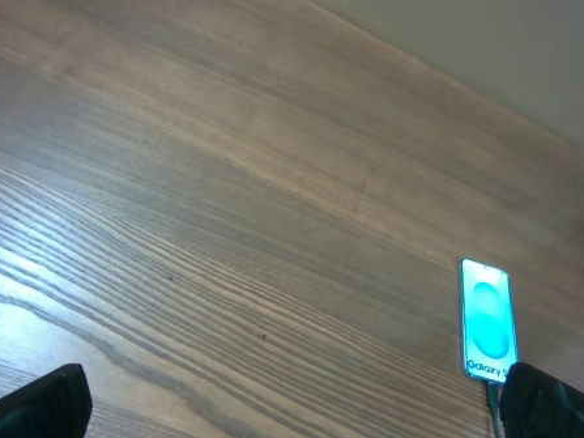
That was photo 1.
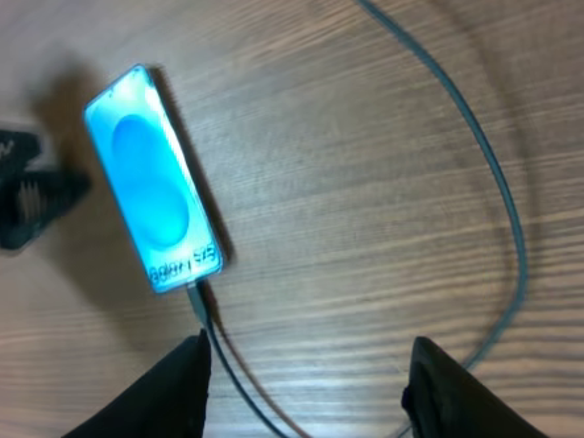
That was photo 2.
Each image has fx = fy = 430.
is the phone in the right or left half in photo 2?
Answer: left
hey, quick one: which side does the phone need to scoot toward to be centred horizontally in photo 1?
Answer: left
